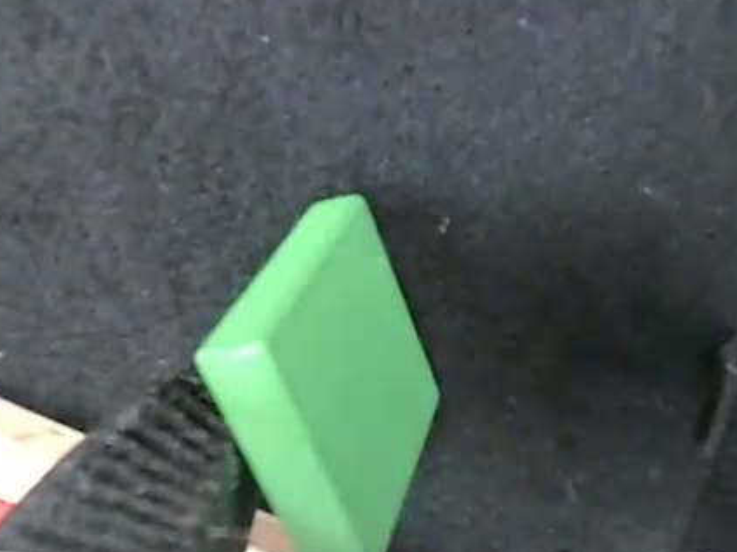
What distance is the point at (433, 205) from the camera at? about 4.5 inches
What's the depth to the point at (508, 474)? about 5.2 inches
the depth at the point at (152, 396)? about 4.1 inches
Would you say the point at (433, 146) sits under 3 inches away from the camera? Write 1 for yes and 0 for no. 0
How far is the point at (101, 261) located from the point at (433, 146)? about 2.0 inches
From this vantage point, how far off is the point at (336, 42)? about 4.1 inches
